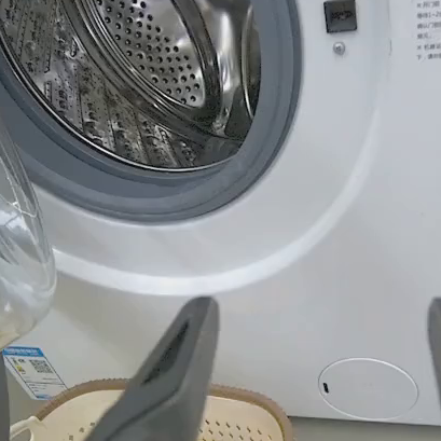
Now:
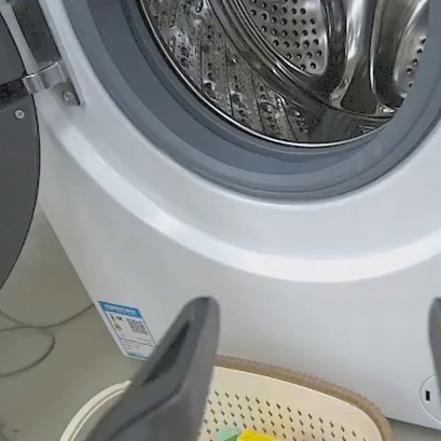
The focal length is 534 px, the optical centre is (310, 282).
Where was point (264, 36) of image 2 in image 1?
[143, 74]
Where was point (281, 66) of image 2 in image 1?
[163, 101]
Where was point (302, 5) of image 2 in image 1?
[174, 44]
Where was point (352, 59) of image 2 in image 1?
[228, 90]
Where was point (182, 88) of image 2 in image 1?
[59, 129]
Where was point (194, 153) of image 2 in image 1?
[73, 186]
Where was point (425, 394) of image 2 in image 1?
[323, 387]
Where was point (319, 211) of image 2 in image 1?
[198, 228]
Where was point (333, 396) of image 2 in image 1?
[235, 398]
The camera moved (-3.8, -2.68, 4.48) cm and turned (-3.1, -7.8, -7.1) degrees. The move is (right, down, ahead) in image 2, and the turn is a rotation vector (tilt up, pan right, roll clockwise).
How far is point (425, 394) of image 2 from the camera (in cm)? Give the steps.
In image 1: (323, 387)
Lens distortion: small
With the camera's turn undone = (323, 387) rotated by (3.1, 7.8, 7.1) degrees = (384, 364)
Parallax in x = 384 - 425 = -41 px
Pixels from centre = 384 - 310 = 74 px
Depth = (focal length * move right - pixels from centre * move ahead) / parallax = (534 * (-3.8) - 74 * 4.48) / (-41) = (-2029.2 - 331.52) / (-41) = -2360.72 / (-41) = 57.6 cm
